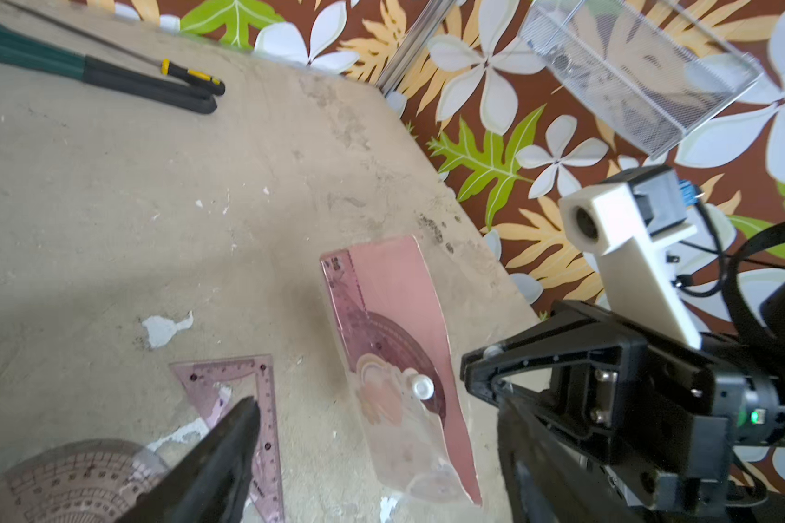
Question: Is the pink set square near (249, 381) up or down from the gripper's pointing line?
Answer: Down

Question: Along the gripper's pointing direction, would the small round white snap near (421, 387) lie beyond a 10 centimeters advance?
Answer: Nope

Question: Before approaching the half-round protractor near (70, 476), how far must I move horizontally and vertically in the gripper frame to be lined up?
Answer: 15.8 centimeters left; 8.4 centimeters down

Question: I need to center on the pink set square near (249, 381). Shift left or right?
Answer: Left

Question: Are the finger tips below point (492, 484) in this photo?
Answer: Nope

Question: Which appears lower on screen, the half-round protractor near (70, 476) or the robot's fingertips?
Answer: The half-round protractor near (70, 476)

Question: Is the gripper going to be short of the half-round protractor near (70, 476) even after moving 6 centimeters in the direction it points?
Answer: Nope

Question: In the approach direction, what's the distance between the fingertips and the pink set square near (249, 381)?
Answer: 10.0 centimeters

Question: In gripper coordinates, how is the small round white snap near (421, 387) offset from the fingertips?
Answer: 2.1 centimeters right; 5.4 centimeters down; 5.4 centimeters forward

